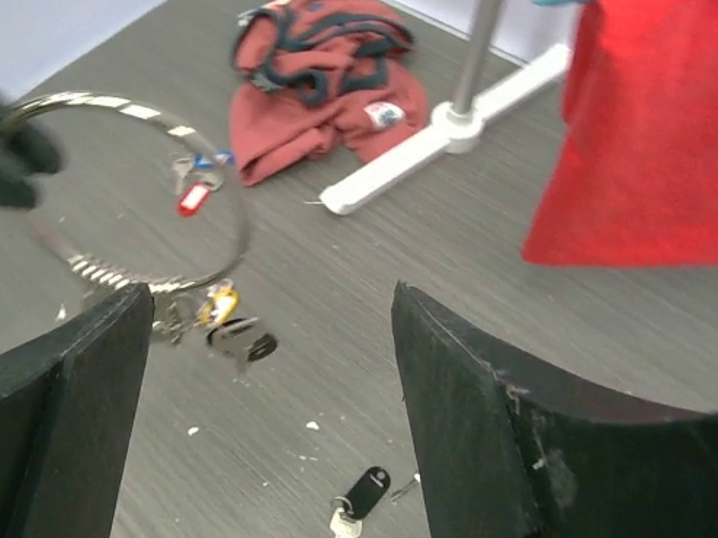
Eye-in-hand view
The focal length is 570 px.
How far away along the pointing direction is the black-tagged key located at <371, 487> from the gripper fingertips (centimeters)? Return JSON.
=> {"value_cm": 5.4}
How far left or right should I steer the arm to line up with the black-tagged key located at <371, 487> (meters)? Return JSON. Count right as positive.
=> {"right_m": 0.078}
